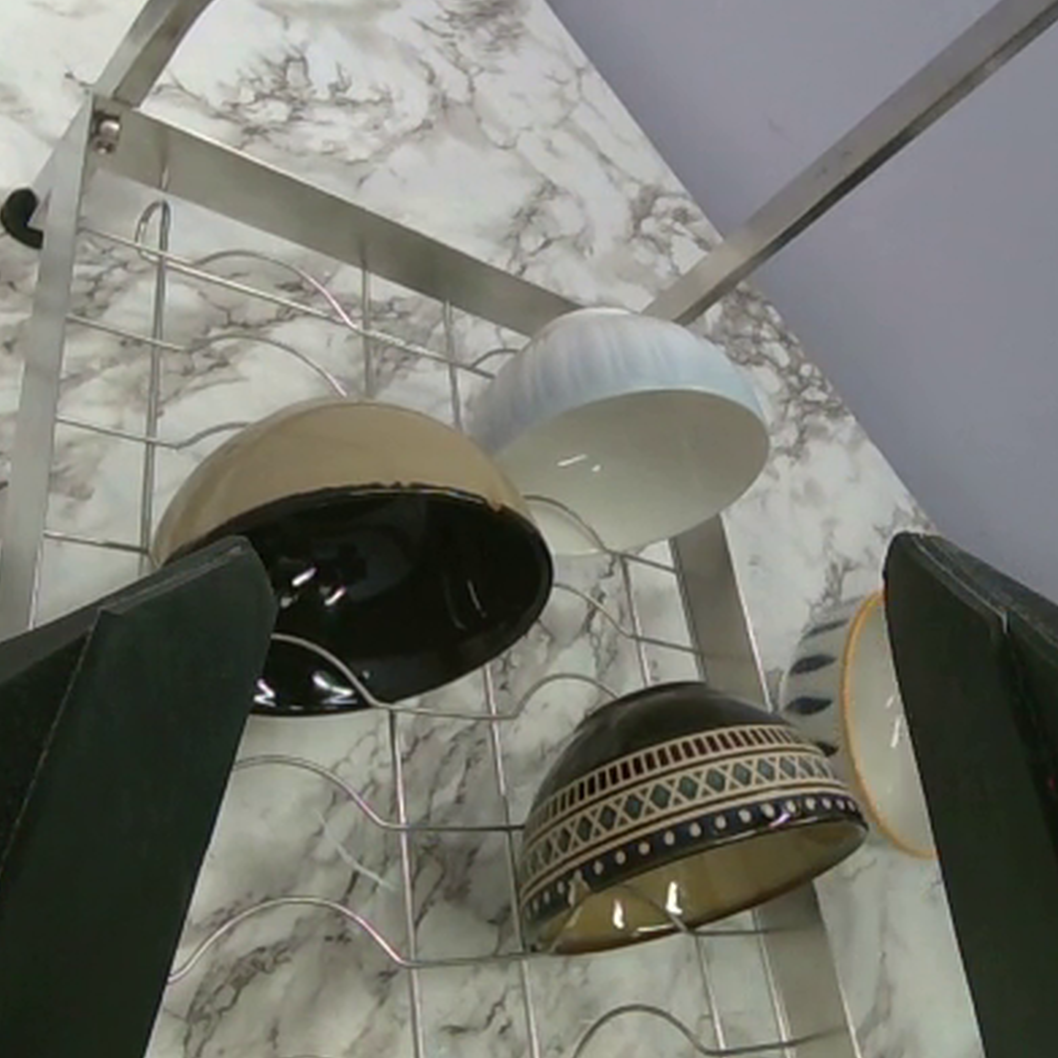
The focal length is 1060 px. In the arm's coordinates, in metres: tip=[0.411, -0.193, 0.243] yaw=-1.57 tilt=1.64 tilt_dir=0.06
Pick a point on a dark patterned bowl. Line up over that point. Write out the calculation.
Dark patterned bowl: pixel (685, 818)
Where the gripper would land: (8, 973)
Gap right in the image ~ 0.126 m
Gap up in the image ~ 0.037 m
Image right, in the arm's axes = (cos(yaw), sin(yaw)) = (cos(-1.57), sin(-1.57)) = (0.001, -1.000)
Image up, in the arm's axes = (-sin(yaw), cos(yaw)) = (1.000, 0.001)
Move = gap right * image right + gap up * image up = 0.126 * (0.001, -1.000) + 0.037 * (1.000, 0.001) = (0.037, -0.126) m
New position = tip + move = (0.411, -0.193) + (0.037, -0.126) = (0.448, -0.319) m
Distance to move = sqrt(0.037**2 + (-0.126)**2) = 0.131 m
Lined up to begin with (within 0.02 m)? 0.131 >= 0.02, so no
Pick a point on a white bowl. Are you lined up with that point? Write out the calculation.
White bowl: pixel (618, 426)
Where the gripper would land: (8, 973)
Gap right in the image ~ 0.102 m
Gap up in the image ~ 0.174 m
Image right, in the arm's axes = (cos(yaw), sin(yaw)) = (cos(-1.57), sin(-1.57)) = (0.001, -1.000)
Image up, in the arm's axes = (-sin(yaw), cos(yaw)) = (1.000, 0.001)
Move = gap right * image right + gap up * image up = 0.102 * (0.001, -1.000) + 0.174 * (1.000, 0.001) = (0.174, -0.102) m
New position = tip + move = (0.411, -0.193) + (0.174, -0.102) = (0.585, -0.295) m
Distance to move = sqrt(0.174**2 + (-0.102)**2) = 0.202 m
Lined up (within 0.02 m)? 0.202 >= 0.02, so no
